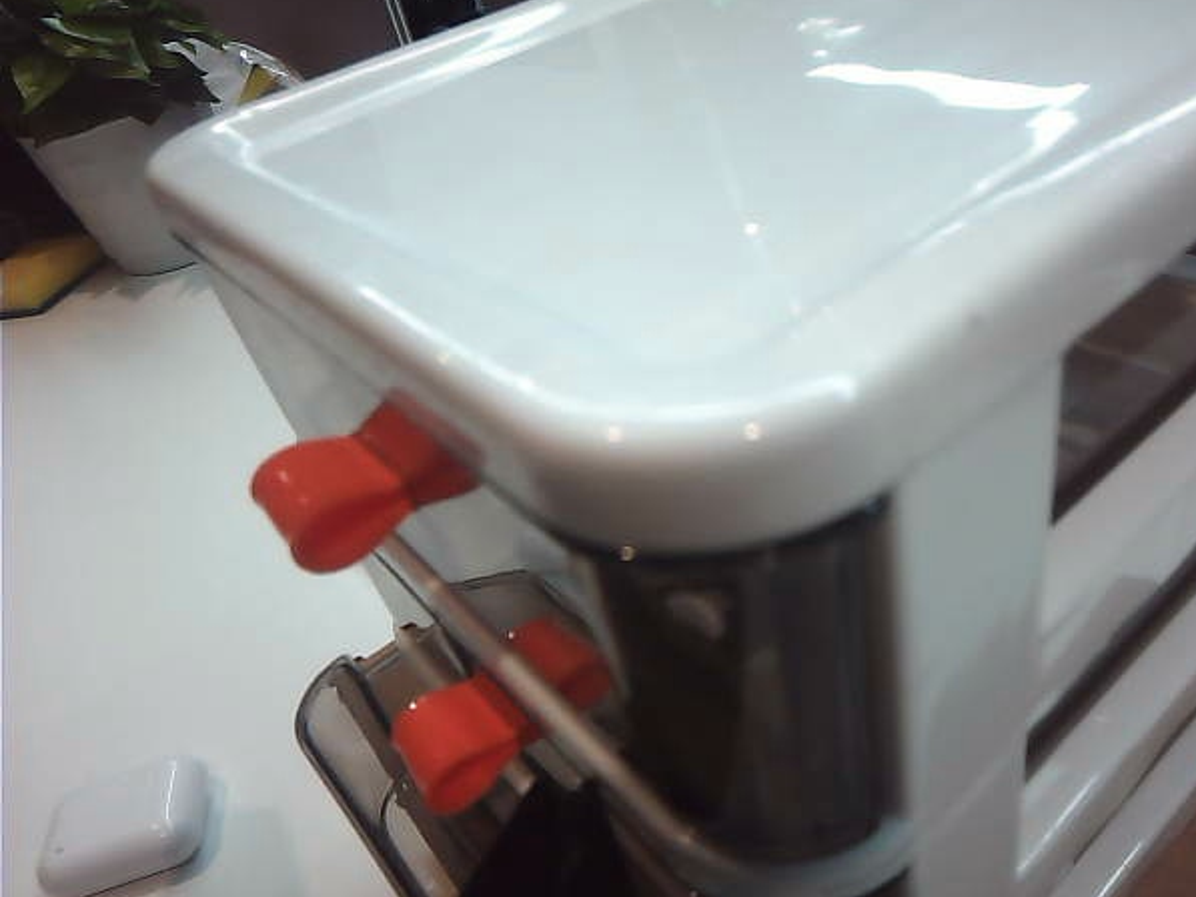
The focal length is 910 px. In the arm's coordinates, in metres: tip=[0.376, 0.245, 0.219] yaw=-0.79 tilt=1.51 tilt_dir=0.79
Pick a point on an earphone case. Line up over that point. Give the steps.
Earphone case: pixel (125, 825)
Spot straight below the gripper: (567, 817)
Error right in the image ≈ -0.209 m
Error up in the image ≈ 0.131 m
Image right, in the arm's axes = (cos(yaw), sin(yaw)) = (cos(-0.79), sin(-0.79)) = (0.704, -0.710)
Image up, in the arm's axes = (-sin(yaw), cos(yaw)) = (0.710, 0.704)
Move = error right · image right + error up · image up = -0.209 · (0.704, -0.710) + 0.131 · (0.710, 0.704) = (-0.054, 0.241) m
Goal = tip + move = (0.376, 0.245) + (-0.054, 0.241) = (0.322, 0.486) m
Distance to move = √((-0.054)² + 0.241²) = 0.247 m
Lined up already (within 0.02 m)? 0.247 ≥ 0.02, so no
